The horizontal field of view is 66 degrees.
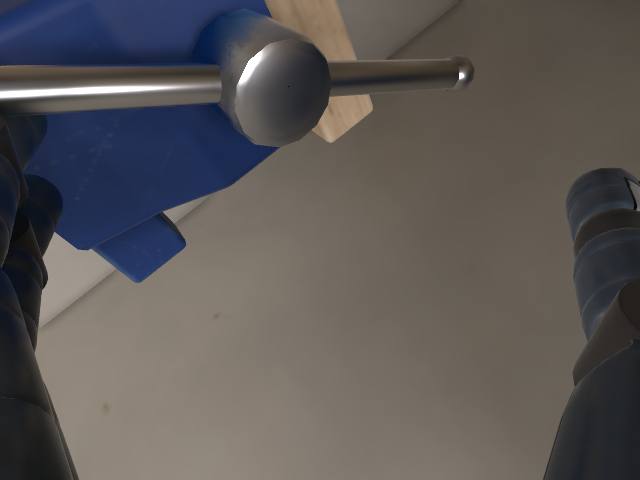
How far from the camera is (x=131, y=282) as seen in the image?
971 millimetres

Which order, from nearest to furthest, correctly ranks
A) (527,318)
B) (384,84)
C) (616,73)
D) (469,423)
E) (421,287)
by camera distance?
(384,84)
(469,423)
(527,318)
(421,287)
(616,73)

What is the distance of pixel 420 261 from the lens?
2.513ft

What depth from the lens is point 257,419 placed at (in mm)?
711

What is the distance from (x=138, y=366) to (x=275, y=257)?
30.1cm

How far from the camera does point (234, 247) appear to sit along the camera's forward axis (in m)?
0.926

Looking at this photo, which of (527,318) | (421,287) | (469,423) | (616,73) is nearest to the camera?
(469,423)

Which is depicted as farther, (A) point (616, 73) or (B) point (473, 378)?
(A) point (616, 73)

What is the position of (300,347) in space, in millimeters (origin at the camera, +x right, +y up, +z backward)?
(-30, -166, -754)

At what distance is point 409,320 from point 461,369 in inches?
4.04

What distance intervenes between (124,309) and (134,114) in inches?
34.36

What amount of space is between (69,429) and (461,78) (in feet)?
2.905

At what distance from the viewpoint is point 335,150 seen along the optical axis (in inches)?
38.65

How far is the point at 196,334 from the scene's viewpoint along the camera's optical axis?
83.9 centimetres

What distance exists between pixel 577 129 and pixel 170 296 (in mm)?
766

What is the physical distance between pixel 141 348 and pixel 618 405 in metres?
0.891

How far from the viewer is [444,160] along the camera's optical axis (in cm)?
86.6

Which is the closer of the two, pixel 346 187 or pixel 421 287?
pixel 421 287

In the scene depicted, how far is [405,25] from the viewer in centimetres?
107.3

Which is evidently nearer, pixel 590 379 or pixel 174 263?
pixel 590 379

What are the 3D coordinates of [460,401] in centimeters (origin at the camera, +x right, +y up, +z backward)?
(18.0, -20.7, -62.7)

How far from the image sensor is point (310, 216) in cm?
90.3

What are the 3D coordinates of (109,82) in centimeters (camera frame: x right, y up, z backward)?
(-4.6, 3.4, -10.6)
